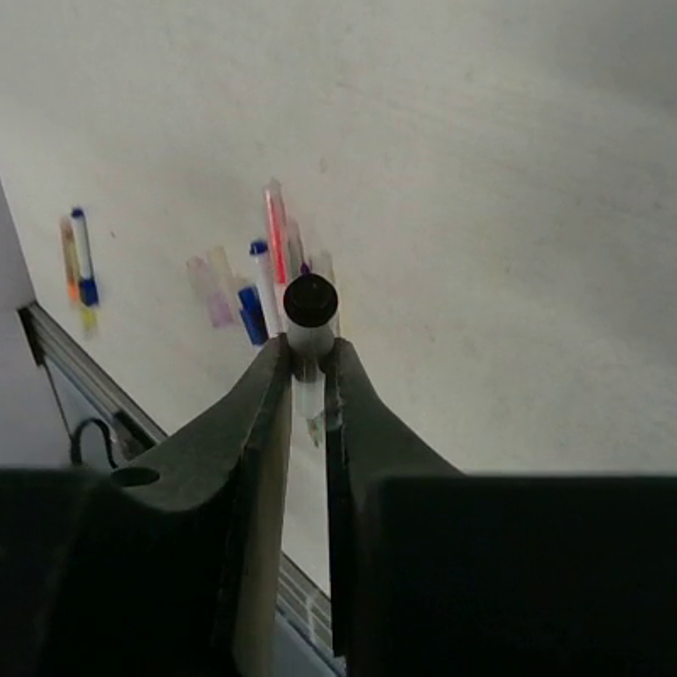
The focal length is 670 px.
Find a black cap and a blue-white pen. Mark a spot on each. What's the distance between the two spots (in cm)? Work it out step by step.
Black cap: pixel (311, 302), depth ≈ 12.4 cm
Blue-white pen: pixel (89, 290), depth ≈ 59.5 cm
Gap in the image plane ≈ 22.0 cm
Depth gap = 59.5 - 12.4 = 47.1 cm
Distance = √(gap in the image plane² + depth gap²) = √(22.0² + 47.1²) = 52.0 cm
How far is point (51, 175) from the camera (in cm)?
56.8
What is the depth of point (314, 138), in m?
0.292
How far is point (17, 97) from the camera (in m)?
0.553
